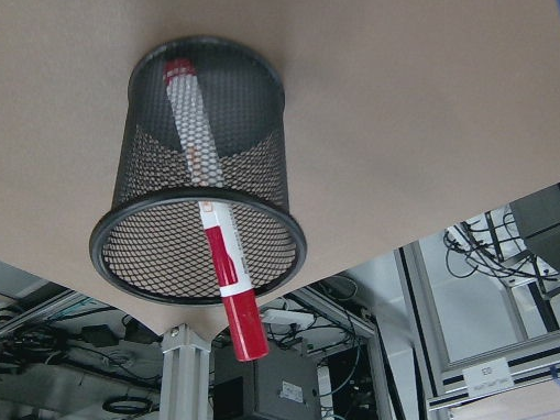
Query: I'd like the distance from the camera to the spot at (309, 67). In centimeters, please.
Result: approx. 28.1 centimeters
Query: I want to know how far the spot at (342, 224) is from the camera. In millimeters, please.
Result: approx. 399 millimeters
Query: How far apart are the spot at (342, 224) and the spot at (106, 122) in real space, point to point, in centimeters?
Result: approx. 18.8 centimeters
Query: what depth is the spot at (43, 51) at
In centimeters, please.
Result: approx. 26.9 centimeters
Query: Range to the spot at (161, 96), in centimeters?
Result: approx. 26.2 centimeters
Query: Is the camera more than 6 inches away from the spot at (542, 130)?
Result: yes
